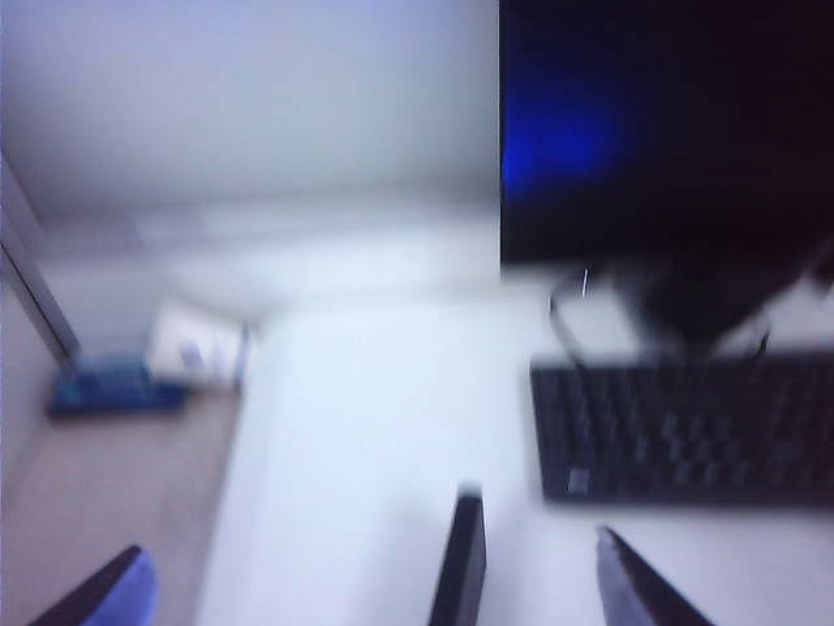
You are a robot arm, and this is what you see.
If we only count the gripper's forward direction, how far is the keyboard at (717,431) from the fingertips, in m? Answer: 0.282 meters or so.
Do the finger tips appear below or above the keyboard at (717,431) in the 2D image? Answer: The finger tips appear below the keyboard at (717,431) in the 2D image.
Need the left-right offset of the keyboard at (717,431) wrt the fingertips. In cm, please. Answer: Should be 22.1 centimeters to the right.
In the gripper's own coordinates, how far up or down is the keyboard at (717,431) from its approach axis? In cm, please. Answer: Move the gripper 21.0 centimeters down.
